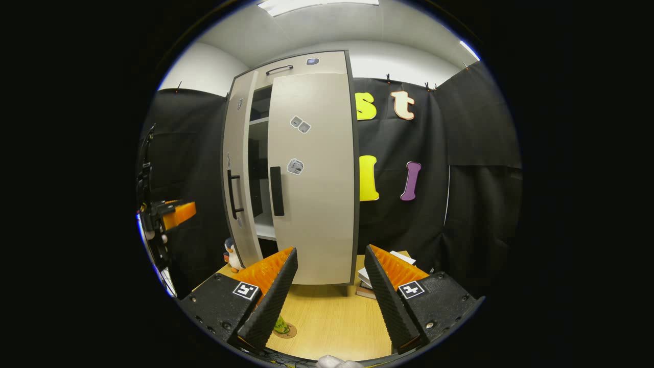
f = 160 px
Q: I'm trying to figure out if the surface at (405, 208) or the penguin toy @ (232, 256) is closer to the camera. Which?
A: the penguin toy @ (232, 256)
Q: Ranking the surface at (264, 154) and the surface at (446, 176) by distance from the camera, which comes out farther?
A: the surface at (446, 176)
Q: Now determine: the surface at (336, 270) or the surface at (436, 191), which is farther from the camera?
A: the surface at (436, 191)
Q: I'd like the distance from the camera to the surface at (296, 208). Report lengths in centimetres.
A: 44.1 centimetres
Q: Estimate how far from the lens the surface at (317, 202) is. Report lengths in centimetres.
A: 43.7 centimetres
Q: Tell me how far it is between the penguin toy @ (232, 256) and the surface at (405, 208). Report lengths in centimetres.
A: 117.5 centimetres
